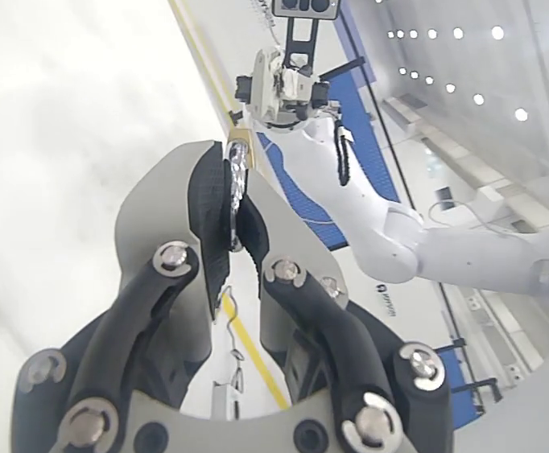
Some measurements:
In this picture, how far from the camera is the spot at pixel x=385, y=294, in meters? I'd say 3.980 m.
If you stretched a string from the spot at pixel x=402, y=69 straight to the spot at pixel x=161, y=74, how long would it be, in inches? About 349.9 in, straight-line.
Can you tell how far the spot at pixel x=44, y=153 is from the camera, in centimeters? Depth: 28.8 cm.
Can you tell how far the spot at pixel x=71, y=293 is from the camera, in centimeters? Roughly 28.6 cm from the viewpoint.
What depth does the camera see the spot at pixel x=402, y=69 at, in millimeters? That's 8282 mm.
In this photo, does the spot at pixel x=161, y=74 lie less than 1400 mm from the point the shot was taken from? Yes.
